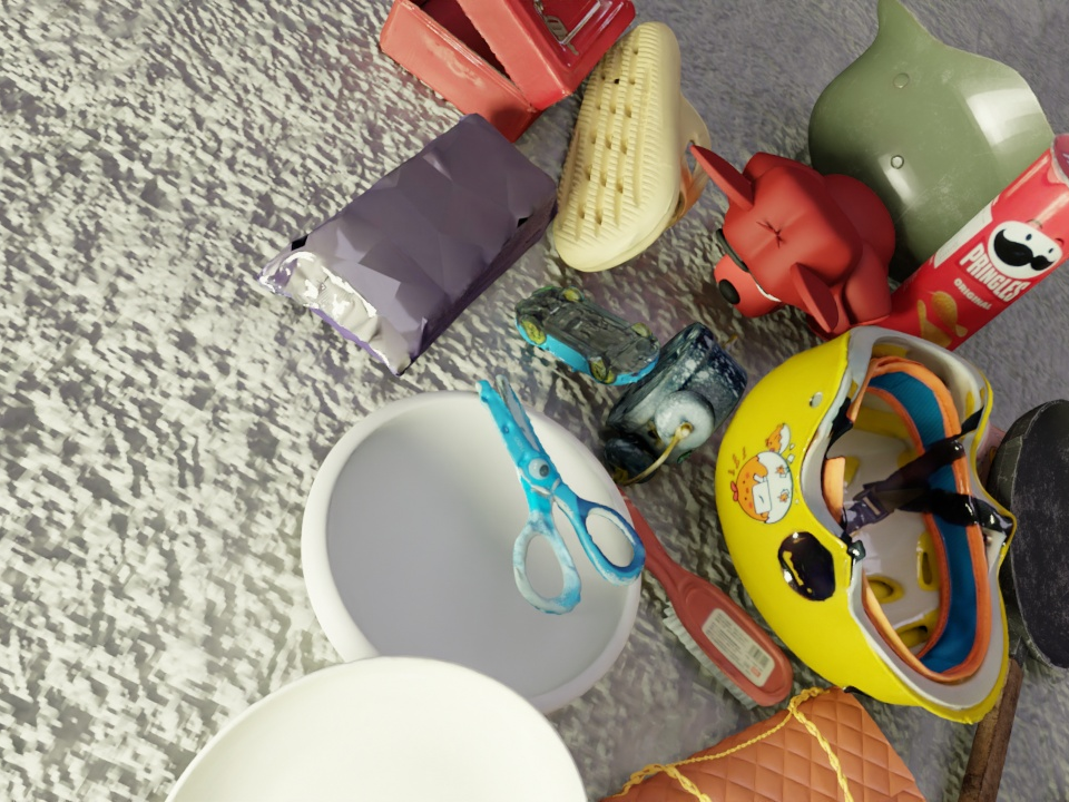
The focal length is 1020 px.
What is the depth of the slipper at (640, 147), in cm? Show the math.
Edge pixels: (663, 23), (594, 272)
Real span across the line of sight ≈ 19.1 cm
Apparent span = √((663 − 594)² + (272 − 23)²) = 258 px
Depth = focal length × real span / apparent span = 1020 × 19.1 / 258 = 75.5 cm
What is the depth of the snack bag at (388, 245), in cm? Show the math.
Edge pixels: (325, 323), (510, 142)
Real span across the line of sight ≈ 16.0 cm
Apparent span = √((510 − 325)² + (323 − 142)²) = 259 px
Depth = focal length × real span / apparent span = 1020 × 16.0 / 259 = 63.0 cm
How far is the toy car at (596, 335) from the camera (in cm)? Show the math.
Edge pixels: (521, 300), (651, 370)
Real span across the line of sight ≈ 9.5 cm
Apparent span = √((651 − 521)² + (370 − 300)²) = 148 px
Depth = focal length × real span / apparent span = 1020 × 9.5 / 148 = 65.5 cm
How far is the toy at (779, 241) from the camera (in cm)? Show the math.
Edge pixels: (717, 239), (895, 239)
Real span across the line of sight ≈ 13.0 cm
Apparent span = 895 − 717 = 178 px
Depth = focal length × real span / apparent span = 1020 × 13.0 / 178 = 74.5 cm
